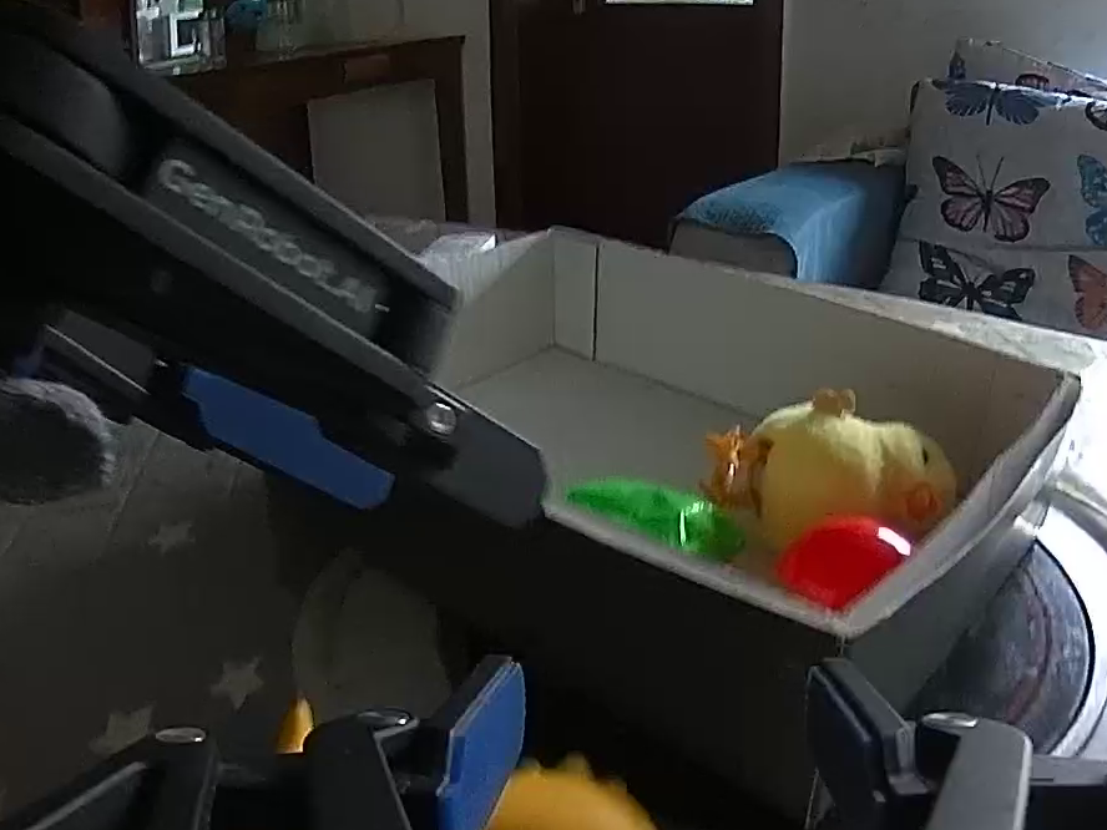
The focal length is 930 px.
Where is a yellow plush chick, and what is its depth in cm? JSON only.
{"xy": [813, 459], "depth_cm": 31.6}
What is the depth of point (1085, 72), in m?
1.705
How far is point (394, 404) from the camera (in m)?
0.134
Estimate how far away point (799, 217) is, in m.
1.379
